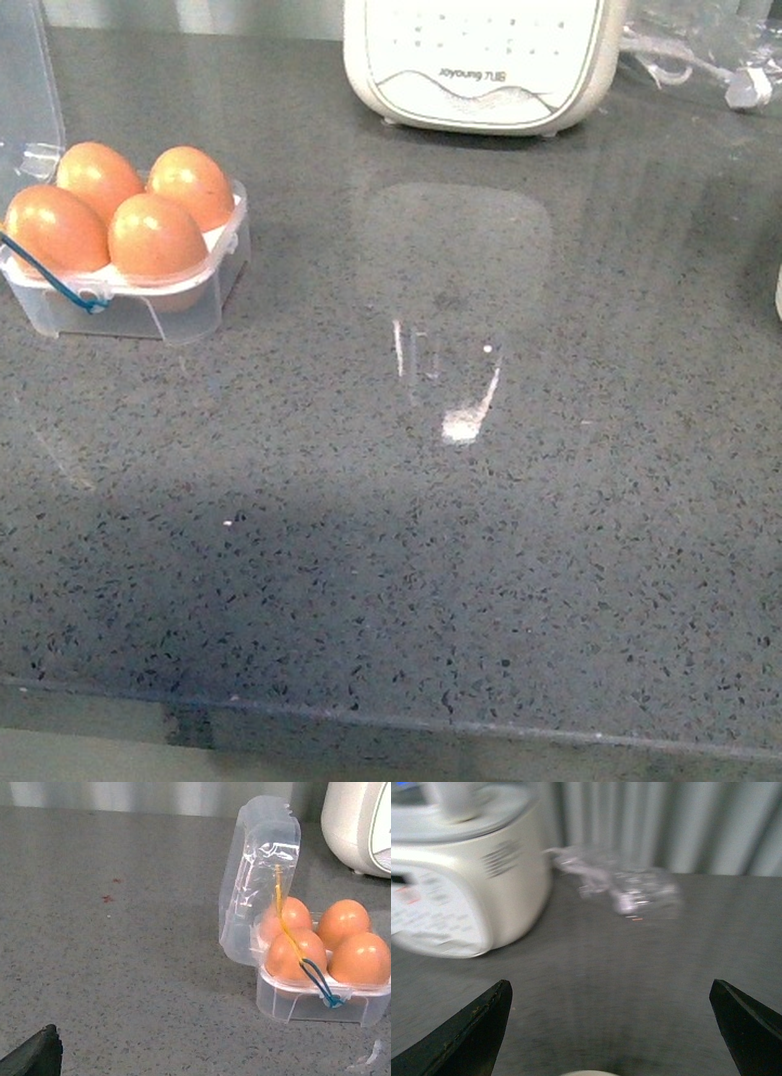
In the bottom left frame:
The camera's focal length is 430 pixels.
From the end effector fingertips to the box at [295, 1006] it is 21 centimeters.
